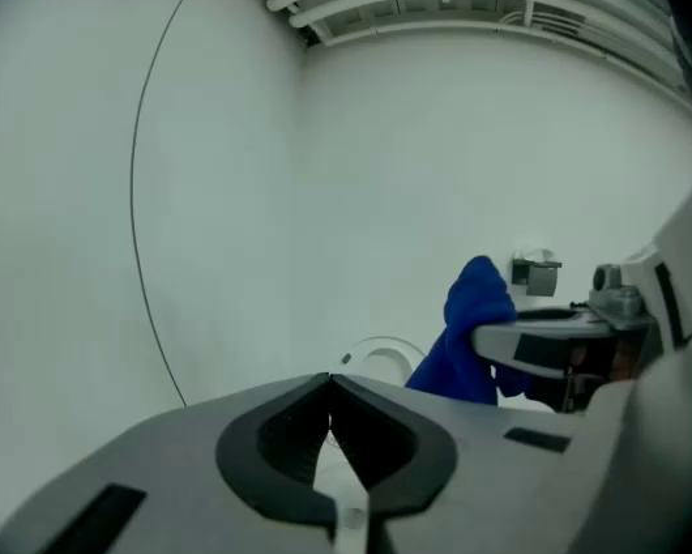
Q1. Depth estimate for point (x=238, y=378), please. Use a full sentence.
A1. Seen from the camera, point (x=238, y=378) lies at a depth of 28 in.

Q2. Can you see whether point (x=349, y=122) or point (x=246, y=220) is farther from the camera? Use a full sentence.
A2. Between point (x=349, y=122) and point (x=246, y=220), the object deeper in the scene is point (x=349, y=122).

Q3. Please tell me the depth of point (x=376, y=316) as seen from the camera. Use a full sentence.
A3. Seen from the camera, point (x=376, y=316) lies at a depth of 34 in.

